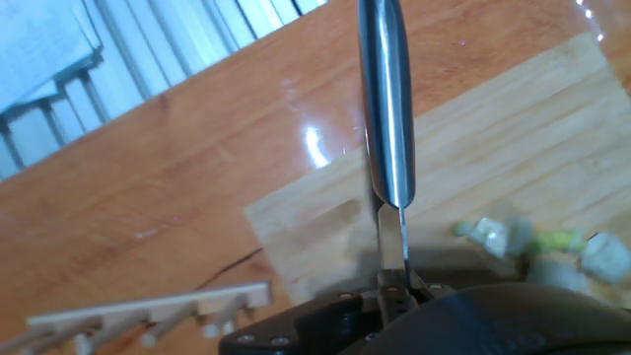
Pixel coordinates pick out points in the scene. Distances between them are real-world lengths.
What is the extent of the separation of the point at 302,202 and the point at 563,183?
0.716ft

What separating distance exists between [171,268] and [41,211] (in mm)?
131

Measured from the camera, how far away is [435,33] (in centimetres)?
39.9

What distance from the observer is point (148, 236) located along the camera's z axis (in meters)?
0.405

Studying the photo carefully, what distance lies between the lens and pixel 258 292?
380mm

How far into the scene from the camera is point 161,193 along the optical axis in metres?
0.406

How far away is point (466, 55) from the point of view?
39.6cm

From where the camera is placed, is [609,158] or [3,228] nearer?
[609,158]

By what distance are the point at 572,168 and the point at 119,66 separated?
1.342ft

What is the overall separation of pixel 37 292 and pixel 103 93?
19.1cm

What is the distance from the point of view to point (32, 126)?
1.368ft

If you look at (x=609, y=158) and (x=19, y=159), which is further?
(x=19, y=159)

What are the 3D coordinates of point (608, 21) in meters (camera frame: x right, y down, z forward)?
(0.252, -0.138, 0.391)

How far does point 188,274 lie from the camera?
40.1 centimetres

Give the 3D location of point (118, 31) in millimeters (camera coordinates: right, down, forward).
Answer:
(-189, -138, 417)

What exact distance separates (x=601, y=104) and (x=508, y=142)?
0.084 metres

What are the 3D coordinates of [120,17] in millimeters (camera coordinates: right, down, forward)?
(-187, -151, 417)

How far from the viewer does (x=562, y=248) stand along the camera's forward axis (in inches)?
14.52

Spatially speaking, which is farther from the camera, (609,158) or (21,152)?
(21,152)

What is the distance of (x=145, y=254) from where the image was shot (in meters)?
0.404

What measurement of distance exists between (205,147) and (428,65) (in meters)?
0.213
